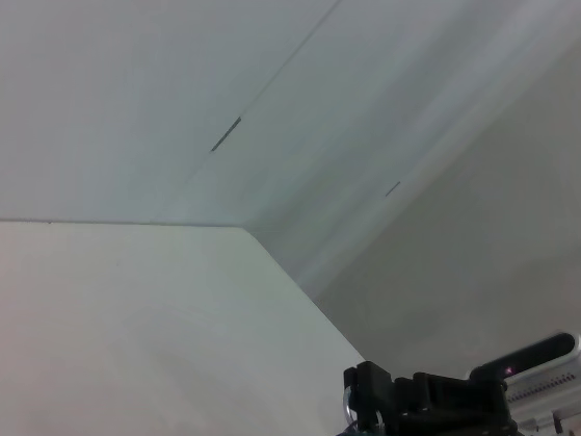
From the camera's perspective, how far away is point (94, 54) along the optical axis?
387mm

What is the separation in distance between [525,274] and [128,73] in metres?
1.386

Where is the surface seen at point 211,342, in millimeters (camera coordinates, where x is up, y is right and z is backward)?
(-110, -69, -555)

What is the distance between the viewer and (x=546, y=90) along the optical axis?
153.6 cm

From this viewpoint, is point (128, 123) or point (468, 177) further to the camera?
point (468, 177)

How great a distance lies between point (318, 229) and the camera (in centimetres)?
112.8

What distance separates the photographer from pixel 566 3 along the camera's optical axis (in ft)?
3.617

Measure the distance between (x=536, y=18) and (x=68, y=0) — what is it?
0.893 m

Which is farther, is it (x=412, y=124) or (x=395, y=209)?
(x=395, y=209)

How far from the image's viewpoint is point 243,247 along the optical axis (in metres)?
0.777

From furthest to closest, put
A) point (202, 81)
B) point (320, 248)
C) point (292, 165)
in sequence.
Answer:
point (320, 248) > point (292, 165) > point (202, 81)

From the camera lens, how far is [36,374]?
0.378 m

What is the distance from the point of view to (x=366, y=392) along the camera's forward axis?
352mm

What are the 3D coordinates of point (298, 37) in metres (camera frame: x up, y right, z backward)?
(0.154, 0.007, -0.543)

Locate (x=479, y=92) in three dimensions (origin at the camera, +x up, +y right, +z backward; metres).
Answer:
(0.231, 0.346, -1.176)

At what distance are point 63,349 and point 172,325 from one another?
0.127 metres

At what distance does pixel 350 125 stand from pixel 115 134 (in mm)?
409

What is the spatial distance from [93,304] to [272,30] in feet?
0.832

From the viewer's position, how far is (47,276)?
0.452 metres

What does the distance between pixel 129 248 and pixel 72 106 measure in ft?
0.607

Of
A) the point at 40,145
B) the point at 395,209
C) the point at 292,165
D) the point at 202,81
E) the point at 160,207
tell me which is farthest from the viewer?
the point at 395,209

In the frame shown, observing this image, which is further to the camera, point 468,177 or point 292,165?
point 468,177

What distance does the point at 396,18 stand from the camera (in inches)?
25.64
